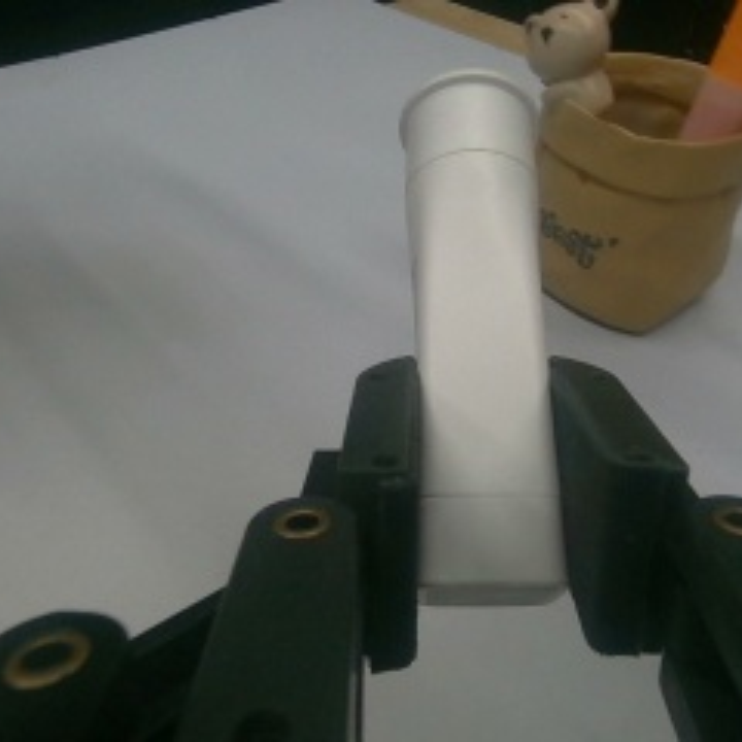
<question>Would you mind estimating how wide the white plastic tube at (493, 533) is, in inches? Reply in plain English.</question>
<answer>The estimated width of the white plastic tube at (493, 533) is 0.6 inches.</answer>
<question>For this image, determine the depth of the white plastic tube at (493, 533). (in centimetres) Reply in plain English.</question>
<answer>Along the camera's viewing axis, the white plastic tube at (493, 533) is 7.7 centimetres out.</answer>
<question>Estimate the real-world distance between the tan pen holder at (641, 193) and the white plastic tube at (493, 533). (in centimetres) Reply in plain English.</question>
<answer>Taking depth into account, the tan pen holder at (641, 193) and the white plastic tube at (493, 533) are 17.1 centimetres apart.</answer>
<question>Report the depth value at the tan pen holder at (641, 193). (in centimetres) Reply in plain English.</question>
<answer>The tan pen holder at (641, 193) appears at a camera distance of 21.6 centimetres.</answer>
